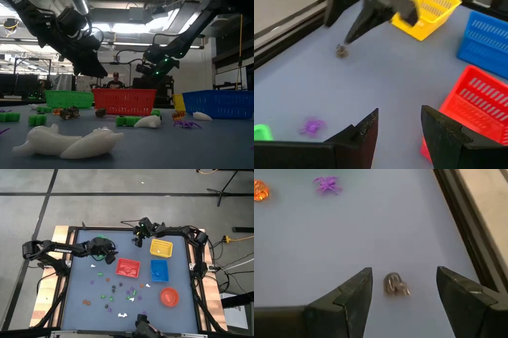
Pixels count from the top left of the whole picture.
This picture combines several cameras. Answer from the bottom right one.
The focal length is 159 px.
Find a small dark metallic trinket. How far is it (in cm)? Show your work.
Position in the image: (396, 284)
Opposite edges: (383, 284), (406, 284)
Size in pixels = 406 - 383 = 23 px
Real size ~ 2.2 cm
Distance from the camera = focal length * real size / size in pixels = 159 * 2.2 / 23 = 15.2 cm
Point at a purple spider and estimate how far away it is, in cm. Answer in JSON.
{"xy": [327, 184], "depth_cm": 19.5}
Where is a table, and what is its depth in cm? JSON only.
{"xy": [355, 226], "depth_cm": 17.7}
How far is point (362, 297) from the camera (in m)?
0.079
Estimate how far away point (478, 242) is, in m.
0.170
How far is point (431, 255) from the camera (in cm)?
16.9
